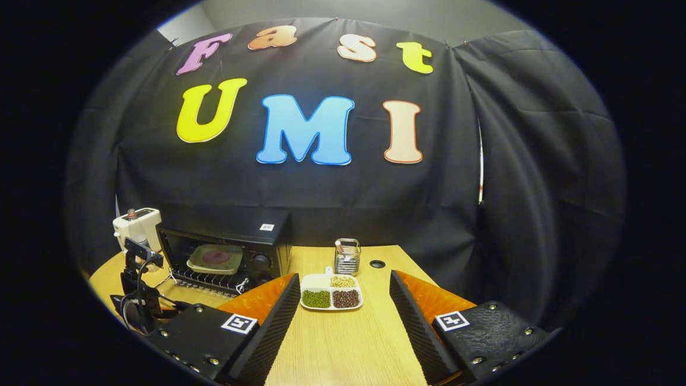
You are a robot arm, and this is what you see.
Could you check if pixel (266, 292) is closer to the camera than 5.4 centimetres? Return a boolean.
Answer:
False
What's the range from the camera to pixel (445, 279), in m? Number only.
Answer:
0.737
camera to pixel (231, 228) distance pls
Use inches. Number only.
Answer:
14.6
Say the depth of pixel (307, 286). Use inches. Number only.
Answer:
16.6
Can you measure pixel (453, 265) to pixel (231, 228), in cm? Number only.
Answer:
92.5
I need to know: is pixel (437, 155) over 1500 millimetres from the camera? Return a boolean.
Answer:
False
